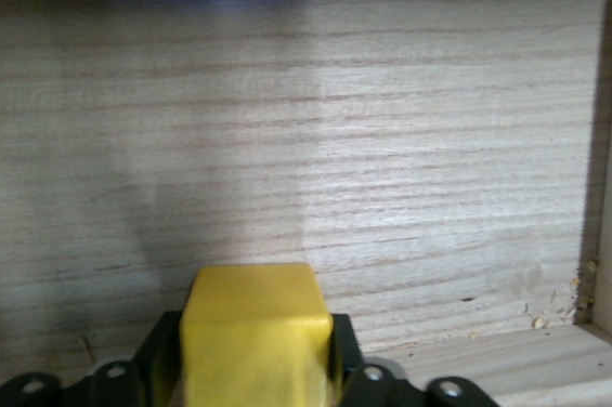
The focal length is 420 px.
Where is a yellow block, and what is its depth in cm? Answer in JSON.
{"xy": [252, 349], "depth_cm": 13.3}
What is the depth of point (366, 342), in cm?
19.2
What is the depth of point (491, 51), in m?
0.174
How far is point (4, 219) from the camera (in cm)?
16.2
